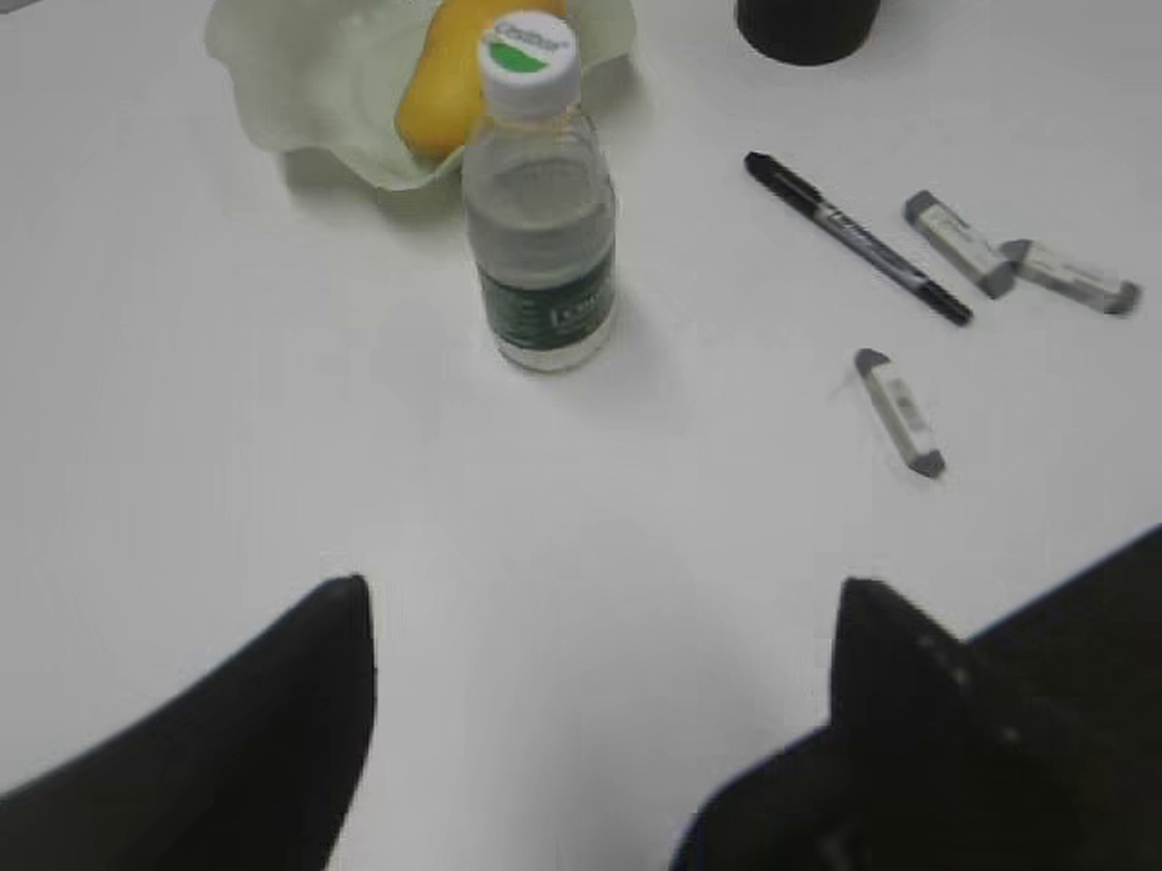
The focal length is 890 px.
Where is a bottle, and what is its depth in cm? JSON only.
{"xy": [540, 218], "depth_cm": 31.6}
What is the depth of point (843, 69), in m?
0.49
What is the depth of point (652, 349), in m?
0.42
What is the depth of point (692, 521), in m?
0.38
